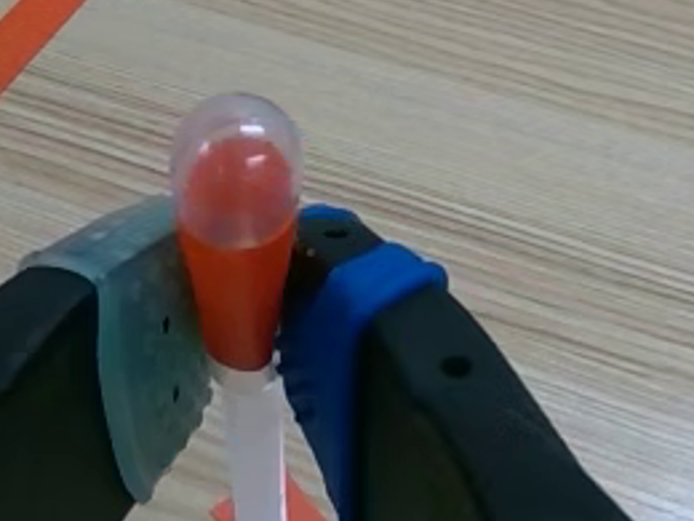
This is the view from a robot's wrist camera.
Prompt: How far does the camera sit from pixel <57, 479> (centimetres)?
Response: 9.3 centimetres, roughly.

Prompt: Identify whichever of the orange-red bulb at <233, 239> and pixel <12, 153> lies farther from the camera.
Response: Pixel <12, 153>, it's more distant.

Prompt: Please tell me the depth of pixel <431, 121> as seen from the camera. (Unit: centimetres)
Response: About 30.9 centimetres from the camera.

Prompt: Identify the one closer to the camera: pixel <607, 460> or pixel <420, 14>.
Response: I'd say pixel <607, 460>.

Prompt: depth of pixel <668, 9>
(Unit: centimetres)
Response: About 34.5 centimetres from the camera.

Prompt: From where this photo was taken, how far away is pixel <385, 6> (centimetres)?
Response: It's about 34.1 centimetres away.

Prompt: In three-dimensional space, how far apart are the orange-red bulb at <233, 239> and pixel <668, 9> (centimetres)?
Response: roughly 28.4 centimetres

